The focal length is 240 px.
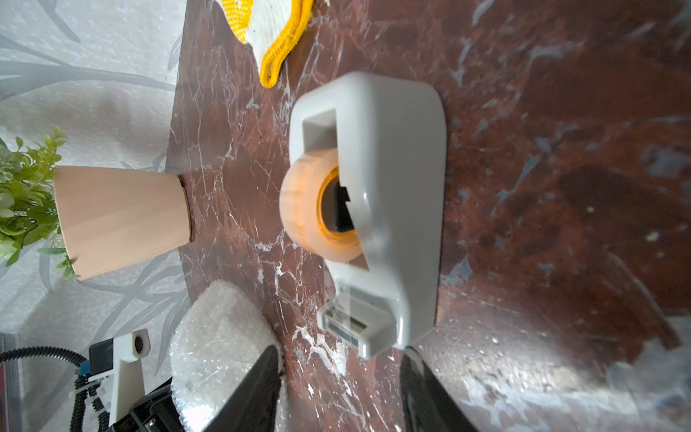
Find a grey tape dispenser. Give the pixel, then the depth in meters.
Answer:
[374, 209], 0.090 meters

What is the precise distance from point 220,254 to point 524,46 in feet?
1.404

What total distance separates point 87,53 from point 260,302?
0.473 metres

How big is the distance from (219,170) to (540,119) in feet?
1.151

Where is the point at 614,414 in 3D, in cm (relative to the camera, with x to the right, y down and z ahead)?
(9.5, 6.3, 8.3)

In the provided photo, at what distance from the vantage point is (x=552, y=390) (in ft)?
0.312

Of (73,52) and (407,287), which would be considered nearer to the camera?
(407,287)

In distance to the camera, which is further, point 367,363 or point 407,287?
point 367,363

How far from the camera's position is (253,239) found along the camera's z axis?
292 mm

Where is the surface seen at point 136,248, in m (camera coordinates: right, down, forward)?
(-0.385, 0.056, 0.466)

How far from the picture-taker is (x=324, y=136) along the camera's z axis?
0.108 metres

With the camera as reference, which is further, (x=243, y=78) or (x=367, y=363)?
(x=243, y=78)

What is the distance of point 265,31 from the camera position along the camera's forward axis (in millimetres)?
181

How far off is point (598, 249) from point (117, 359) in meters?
0.406

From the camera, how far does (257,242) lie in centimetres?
28.5

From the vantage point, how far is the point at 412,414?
0.081m

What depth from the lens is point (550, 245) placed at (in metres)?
0.089

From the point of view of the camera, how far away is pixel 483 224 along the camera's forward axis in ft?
0.343
